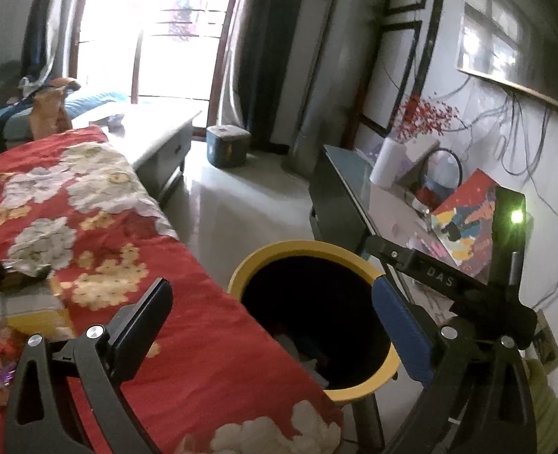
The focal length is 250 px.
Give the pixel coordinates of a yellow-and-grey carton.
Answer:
(28, 309)

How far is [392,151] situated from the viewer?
2.788 ft

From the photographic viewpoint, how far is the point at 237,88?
1.583m

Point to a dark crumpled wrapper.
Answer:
(20, 273)

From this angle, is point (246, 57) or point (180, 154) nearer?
point (180, 154)

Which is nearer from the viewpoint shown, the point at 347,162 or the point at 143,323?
the point at 143,323

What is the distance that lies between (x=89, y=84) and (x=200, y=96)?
1261 millimetres

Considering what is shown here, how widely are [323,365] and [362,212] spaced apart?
1.631 feet

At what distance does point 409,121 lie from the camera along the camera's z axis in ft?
2.875

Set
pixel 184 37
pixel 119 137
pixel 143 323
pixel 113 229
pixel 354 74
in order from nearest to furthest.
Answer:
pixel 143 323 → pixel 113 229 → pixel 119 137 → pixel 354 74 → pixel 184 37

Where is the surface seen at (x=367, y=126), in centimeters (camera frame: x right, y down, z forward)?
(62.7, -69.2, 153.9)

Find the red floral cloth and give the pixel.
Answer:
[174, 279]

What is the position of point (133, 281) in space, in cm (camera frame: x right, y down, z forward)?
(-14.3, 5.6, 20.8)

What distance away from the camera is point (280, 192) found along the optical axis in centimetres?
159.7

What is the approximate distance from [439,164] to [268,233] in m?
0.877

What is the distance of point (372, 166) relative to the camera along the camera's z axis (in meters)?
1.100

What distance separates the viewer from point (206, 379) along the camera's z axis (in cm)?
15.6

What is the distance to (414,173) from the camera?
3.181 feet

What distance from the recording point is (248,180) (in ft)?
5.336

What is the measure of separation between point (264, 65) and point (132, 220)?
171.0cm
